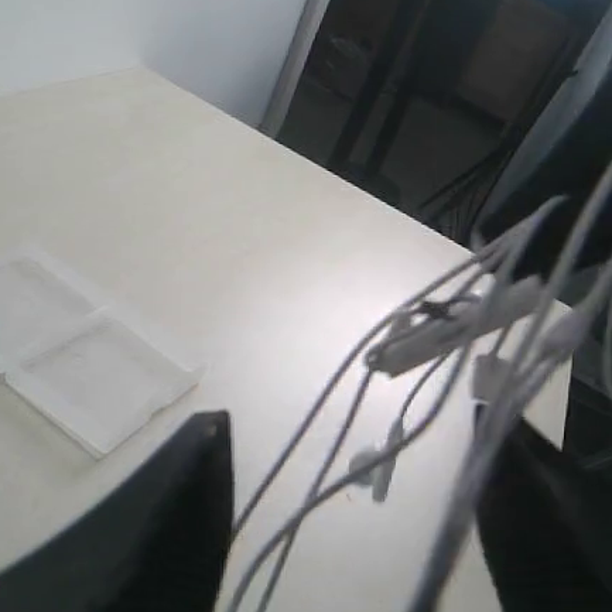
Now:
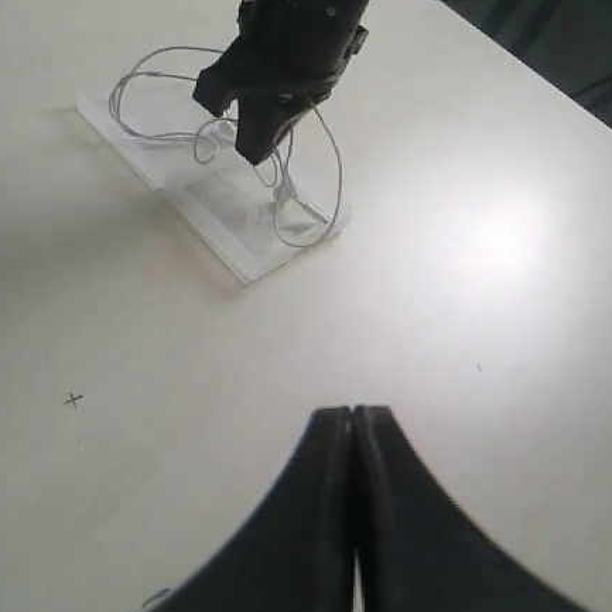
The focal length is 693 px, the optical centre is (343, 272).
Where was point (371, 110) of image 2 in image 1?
[220, 257]
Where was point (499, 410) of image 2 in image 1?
[372, 539]
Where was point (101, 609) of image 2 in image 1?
out of view
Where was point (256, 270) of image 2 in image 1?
[110, 442]
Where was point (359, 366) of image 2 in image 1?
hidden
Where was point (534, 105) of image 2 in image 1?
[377, 228]
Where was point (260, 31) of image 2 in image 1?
moved
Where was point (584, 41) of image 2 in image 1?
[431, 149]
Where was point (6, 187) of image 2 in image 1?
out of view
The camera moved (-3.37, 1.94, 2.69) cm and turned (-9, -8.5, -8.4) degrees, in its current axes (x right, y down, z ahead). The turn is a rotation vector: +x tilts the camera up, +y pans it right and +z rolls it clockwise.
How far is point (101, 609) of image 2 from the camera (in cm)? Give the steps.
Same point in image 1: out of view, so can't triangulate
Depth ≈ 29.9 cm
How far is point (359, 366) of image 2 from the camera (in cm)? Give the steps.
Same point in image 1: hidden, so can't triangulate
Depth ≈ 44.3 cm
